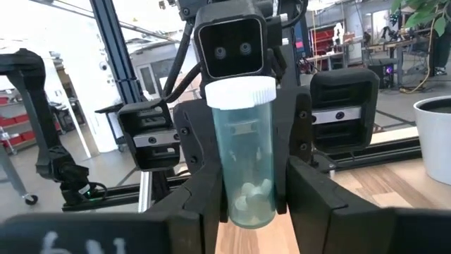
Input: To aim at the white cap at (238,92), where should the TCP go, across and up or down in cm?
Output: Left by 0.7cm, up by 3.9cm
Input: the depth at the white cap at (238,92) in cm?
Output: About 8.3cm
